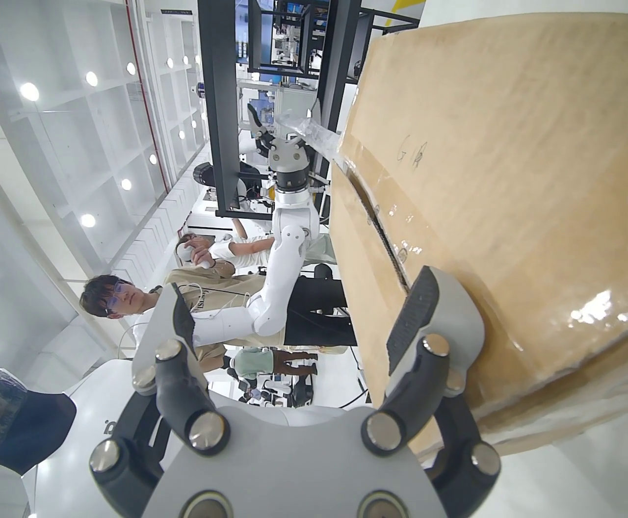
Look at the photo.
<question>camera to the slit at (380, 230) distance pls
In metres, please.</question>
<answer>roughly 0.182 metres</answer>
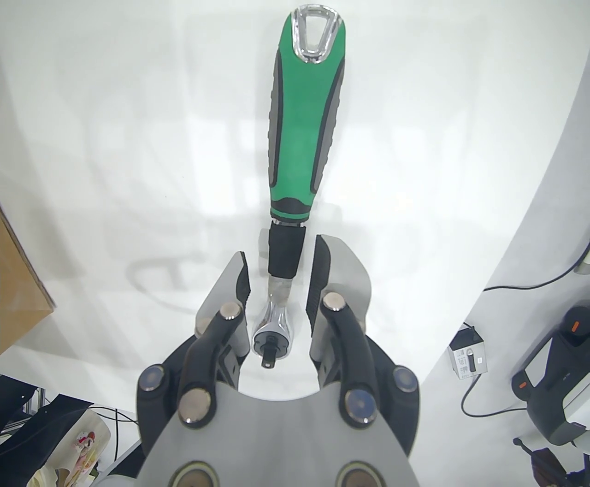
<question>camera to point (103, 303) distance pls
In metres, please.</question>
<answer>roughly 0.189 metres</answer>
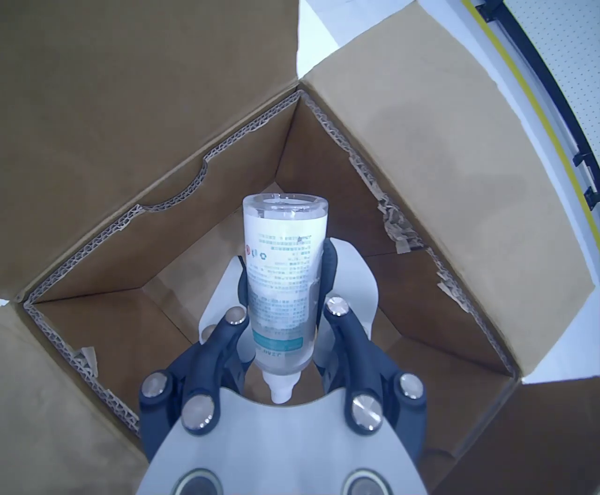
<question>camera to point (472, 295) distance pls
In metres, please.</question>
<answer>roughly 0.170 metres</answer>
